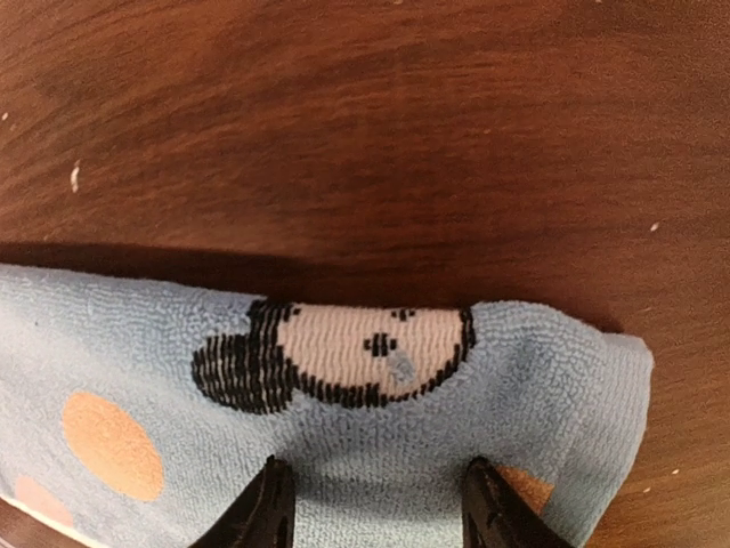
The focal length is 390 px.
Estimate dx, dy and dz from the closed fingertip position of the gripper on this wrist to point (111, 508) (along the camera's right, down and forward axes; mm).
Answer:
(-100, 36, 13)

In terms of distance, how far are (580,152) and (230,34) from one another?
0.274ft

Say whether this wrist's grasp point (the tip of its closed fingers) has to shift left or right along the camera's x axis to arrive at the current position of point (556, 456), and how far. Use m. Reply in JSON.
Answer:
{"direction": "right", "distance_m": 0.041}

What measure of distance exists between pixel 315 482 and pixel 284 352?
39 mm

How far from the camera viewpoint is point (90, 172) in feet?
0.281

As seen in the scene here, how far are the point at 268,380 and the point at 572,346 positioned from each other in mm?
63

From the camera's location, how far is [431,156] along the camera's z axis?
7.7 centimetres

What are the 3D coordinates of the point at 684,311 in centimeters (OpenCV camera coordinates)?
(8.2, 1.0, 7.7)

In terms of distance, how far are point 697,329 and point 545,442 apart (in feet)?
0.179

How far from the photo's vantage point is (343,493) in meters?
0.087

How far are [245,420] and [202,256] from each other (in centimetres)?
4.0

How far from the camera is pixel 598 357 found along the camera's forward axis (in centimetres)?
7.0

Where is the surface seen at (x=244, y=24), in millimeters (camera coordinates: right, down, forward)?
(-29, -57, 74)

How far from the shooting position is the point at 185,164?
0.271 feet

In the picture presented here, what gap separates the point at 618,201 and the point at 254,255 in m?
0.084

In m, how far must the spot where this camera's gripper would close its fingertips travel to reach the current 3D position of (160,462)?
0.064

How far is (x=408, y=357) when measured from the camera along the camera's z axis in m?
0.074

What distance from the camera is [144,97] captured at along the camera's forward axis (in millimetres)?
80

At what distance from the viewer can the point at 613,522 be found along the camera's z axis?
9.4cm

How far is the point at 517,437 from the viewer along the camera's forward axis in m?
0.076

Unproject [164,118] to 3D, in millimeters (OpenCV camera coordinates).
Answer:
(-50, -38, 81)

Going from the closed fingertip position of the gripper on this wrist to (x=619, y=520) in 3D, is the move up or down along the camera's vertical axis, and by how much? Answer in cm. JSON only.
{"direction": "down", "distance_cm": 3.0}
